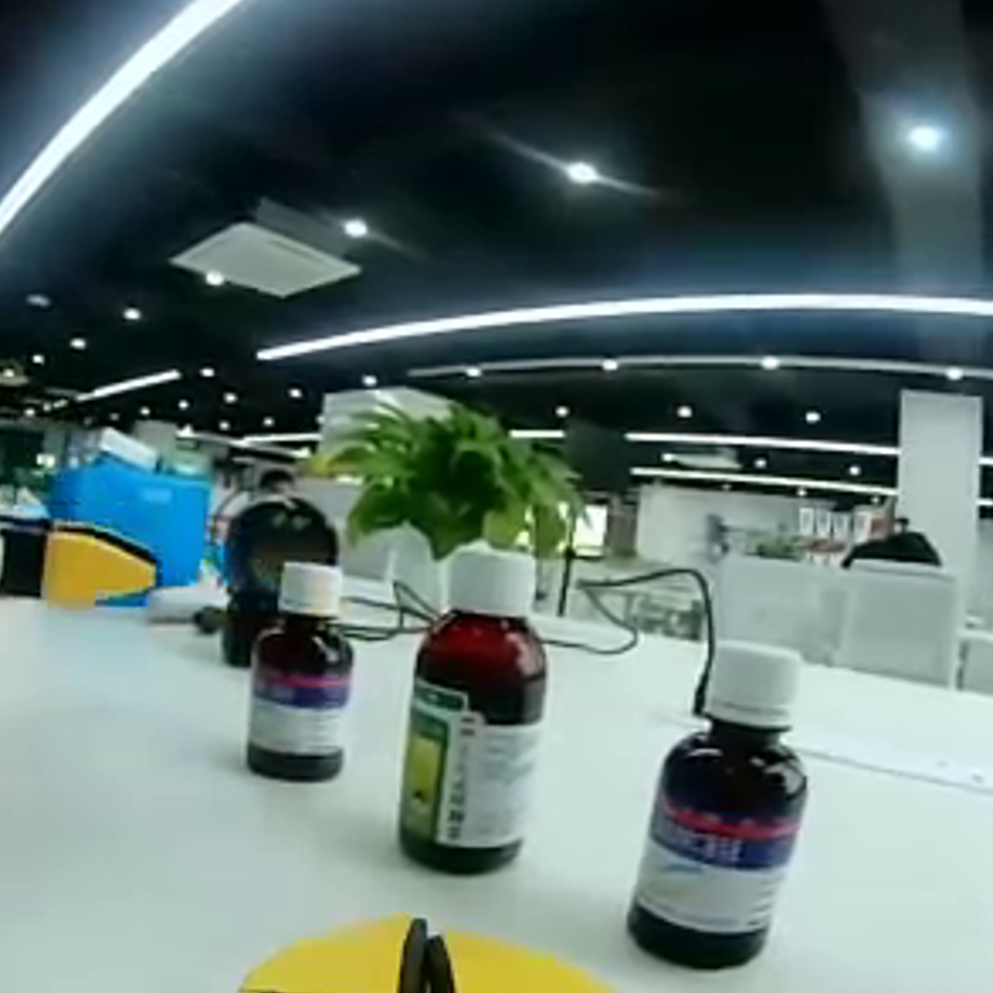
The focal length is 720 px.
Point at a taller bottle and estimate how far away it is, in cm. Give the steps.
Location: (472, 713)
Edges: (455, 872), (496, 549)
Apparent span = √((496 - 455)² + (872 - 549)²) = 326 px
Real span ≈ 11.6 cm
Depth = focal length · real span / apparent span = 720 · 11.6 / 326 = 25.6 cm
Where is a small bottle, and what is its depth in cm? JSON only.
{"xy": [303, 689], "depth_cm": 31.2}
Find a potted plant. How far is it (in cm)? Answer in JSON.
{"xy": [438, 476], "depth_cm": 97.2}
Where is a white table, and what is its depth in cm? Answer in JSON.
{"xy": [15, 899], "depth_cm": 17.2}
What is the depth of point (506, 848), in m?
0.248
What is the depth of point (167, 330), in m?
5.303
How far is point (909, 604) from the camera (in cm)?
102.3
